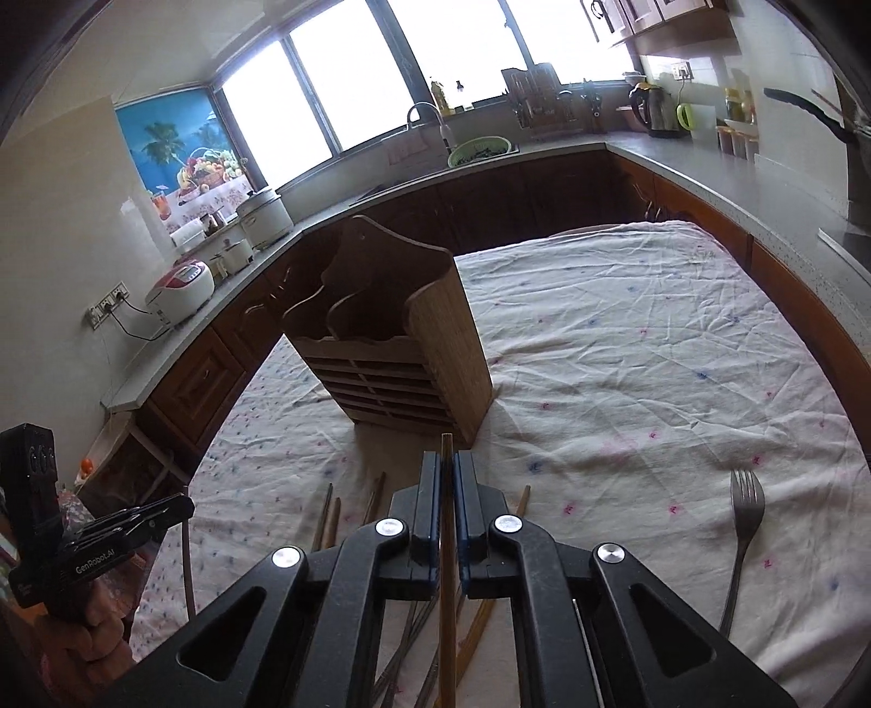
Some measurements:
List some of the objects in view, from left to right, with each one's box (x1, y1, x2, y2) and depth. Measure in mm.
1. white rice cooker: [145, 261, 214, 325]; 980 mm
2. white rice cooker: [237, 187, 293, 249]; 1441 mm
3. wooden knife block: [281, 216, 492, 447]; 262 mm
4. green plastic basket: [448, 136, 512, 168]; 1333 mm

